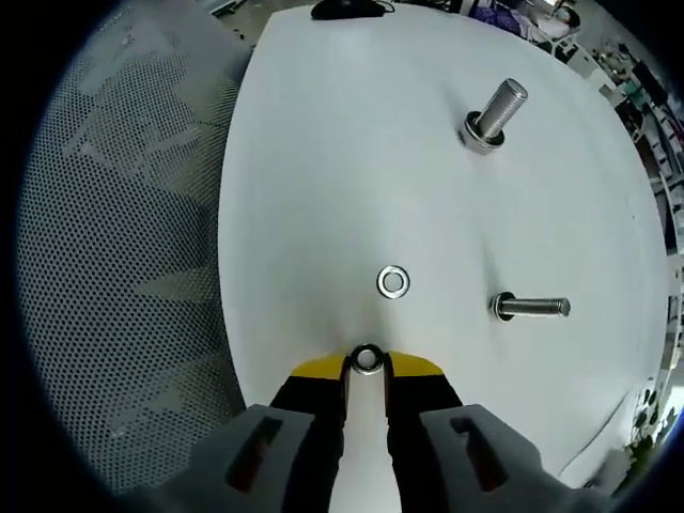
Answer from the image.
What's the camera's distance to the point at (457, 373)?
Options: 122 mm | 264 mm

122 mm

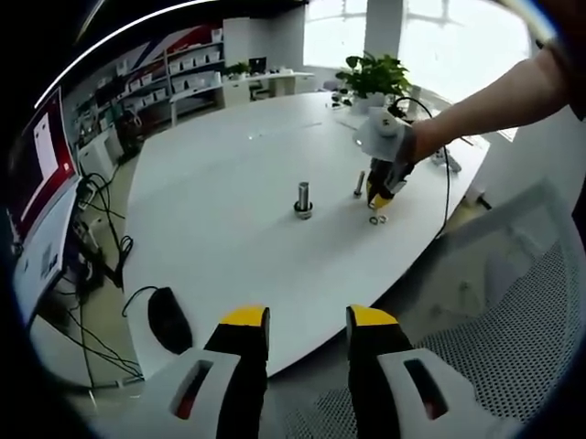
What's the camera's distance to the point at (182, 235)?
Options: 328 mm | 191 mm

328 mm

